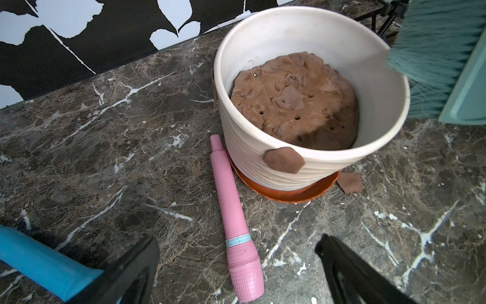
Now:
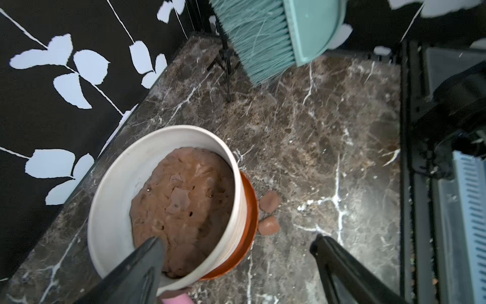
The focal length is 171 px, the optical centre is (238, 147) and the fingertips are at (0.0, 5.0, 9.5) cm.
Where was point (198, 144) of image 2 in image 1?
[336, 59]
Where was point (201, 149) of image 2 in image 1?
[333, 69]
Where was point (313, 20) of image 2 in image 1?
out of view
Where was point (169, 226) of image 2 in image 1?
[271, 115]
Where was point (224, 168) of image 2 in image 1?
[353, 101]
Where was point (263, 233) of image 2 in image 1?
[324, 204]
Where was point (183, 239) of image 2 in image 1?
[281, 133]
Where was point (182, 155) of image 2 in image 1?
[311, 61]
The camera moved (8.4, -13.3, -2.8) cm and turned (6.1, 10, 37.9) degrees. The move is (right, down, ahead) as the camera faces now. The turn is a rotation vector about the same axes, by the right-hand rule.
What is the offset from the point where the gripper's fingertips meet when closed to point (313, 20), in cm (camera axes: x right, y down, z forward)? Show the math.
Same point in image 1: out of view, so can't triangulate
Estimated depth ≈ 17.5 cm
Right of the camera ≈ 7.7 cm
Down from the camera ≈ -12.2 cm
Offset = (right, down, depth) − fingertips = (7.7, -12.2, 17.5) − (0.0, 5.0, 9.5) = (7.7, -17.2, 8.0) cm
Between the fingers? no
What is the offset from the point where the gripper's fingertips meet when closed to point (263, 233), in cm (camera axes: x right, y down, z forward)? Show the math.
Same point in image 1: (324, 204)
Lens distortion: small
Corrected for the turn = (324, 204) rotated by (-6.1, -10, -37.9) degrees = (313, 165)
Shift in y = 165 − 233 = -68 px
Pixels from centre = 165 − 147 = 18 px
Depth = (focal length × move down − pixels from centre × move ahead) / shift = (171 × (-13.3) − 18 × (-2.8)) / (-68) = (-2274.3 − (-50.4)) / (-68) = -2223.9 / (-68) = 32.7 cm
Right of the camera ≈ 4.7 cm
Down from the camera ≈ 15.5 cm
Offset = (right, down, depth) − fingertips = (4.7, 15.5, 32.7) − (0.0, 5.0, 9.5) = (4.7, 10.5, 23.2) cm
Between the fingers? no
